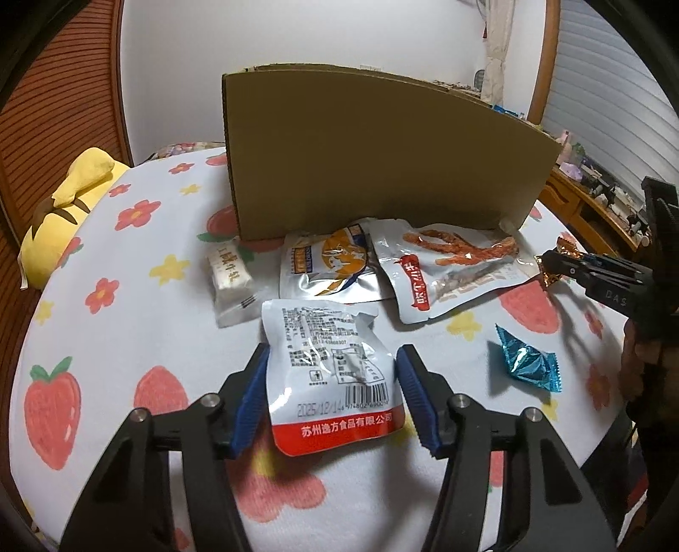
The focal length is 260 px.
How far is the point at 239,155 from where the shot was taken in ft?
0.445

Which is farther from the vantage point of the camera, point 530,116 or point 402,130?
point 530,116

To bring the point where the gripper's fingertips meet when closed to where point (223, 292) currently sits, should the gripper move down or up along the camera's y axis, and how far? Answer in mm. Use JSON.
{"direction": "up", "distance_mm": 29}

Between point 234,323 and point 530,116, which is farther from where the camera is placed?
point 530,116

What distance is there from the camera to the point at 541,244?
0.247m

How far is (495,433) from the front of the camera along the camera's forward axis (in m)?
0.060

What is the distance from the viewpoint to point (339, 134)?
0.139 m

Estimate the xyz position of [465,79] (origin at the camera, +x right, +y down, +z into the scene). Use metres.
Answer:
(1.140, -1.803, 1.588)

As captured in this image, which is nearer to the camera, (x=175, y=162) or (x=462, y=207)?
(x=462, y=207)

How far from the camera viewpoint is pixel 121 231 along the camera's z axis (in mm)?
185

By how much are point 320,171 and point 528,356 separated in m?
0.174

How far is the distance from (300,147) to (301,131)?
0.41 inches

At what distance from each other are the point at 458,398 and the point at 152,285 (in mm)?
189

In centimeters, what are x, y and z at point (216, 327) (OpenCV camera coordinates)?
(-7.0, 2.6, 13.7)

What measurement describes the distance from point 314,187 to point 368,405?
135 mm

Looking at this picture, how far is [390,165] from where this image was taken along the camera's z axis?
0.163 metres

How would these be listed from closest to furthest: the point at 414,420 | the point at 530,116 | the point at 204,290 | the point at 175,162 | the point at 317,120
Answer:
the point at 414,420 → the point at 317,120 → the point at 204,290 → the point at 175,162 → the point at 530,116

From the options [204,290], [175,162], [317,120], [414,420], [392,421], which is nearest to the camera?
[414,420]

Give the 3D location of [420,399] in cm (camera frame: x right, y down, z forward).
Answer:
(2.9, 4.1, 8.2)

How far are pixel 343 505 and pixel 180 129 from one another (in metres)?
2.251

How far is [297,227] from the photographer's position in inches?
7.47

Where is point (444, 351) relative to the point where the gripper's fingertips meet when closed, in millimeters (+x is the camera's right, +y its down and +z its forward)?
(64, 7, 12)

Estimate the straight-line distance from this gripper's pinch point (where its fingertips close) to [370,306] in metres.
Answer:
0.041

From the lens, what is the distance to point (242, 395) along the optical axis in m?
0.077

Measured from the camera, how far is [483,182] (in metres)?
0.188

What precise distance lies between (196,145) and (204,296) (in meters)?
1.260

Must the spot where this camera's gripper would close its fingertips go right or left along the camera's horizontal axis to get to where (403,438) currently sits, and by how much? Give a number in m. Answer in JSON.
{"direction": "right", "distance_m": 0.032}
